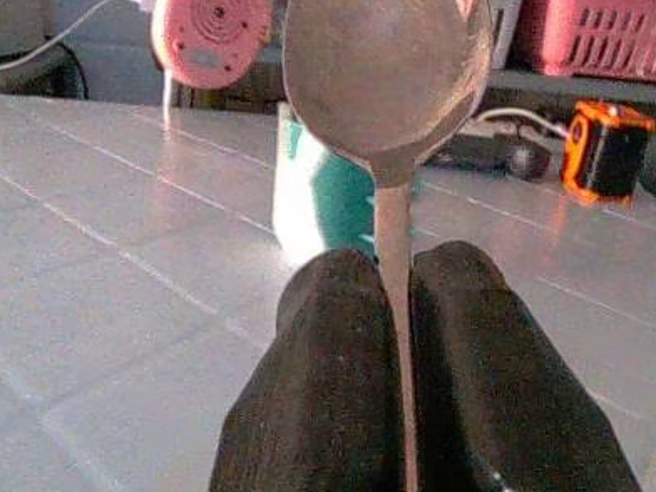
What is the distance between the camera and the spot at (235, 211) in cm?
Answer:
Approximately 53.5 cm.
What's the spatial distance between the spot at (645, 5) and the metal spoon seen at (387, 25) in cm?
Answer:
Around 87.3 cm.
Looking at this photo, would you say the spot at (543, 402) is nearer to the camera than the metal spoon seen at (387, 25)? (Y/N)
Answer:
Y
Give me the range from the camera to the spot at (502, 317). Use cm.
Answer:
Looks like 7.5 cm.
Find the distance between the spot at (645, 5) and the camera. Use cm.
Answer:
Roughly 85.5 cm from the viewpoint.
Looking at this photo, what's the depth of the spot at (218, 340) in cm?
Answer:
Somewhere near 35.5 cm.
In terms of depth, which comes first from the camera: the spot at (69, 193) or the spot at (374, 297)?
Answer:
It's the spot at (374, 297).
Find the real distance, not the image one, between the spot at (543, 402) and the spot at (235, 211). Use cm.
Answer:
My estimate is 48.2 cm.
